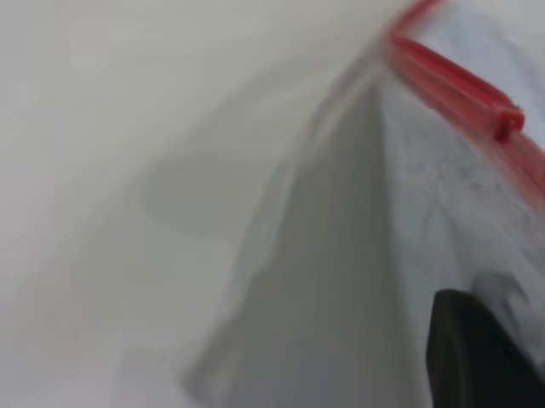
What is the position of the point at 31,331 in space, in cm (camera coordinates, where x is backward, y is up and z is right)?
(-17.0, -3.9, -8.0)

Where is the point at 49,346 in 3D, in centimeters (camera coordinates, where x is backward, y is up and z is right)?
(-17.0, -4.4, -7.4)

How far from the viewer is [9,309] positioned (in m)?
0.170

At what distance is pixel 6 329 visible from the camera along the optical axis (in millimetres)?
167

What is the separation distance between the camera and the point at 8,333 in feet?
0.547

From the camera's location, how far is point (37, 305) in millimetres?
174

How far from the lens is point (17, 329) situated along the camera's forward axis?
0.552 feet

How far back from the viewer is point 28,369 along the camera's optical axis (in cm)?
16.5

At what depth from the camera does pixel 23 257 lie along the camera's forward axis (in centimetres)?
17.9

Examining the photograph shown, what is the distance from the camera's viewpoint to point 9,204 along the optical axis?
7.28 inches

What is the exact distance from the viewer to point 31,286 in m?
0.176
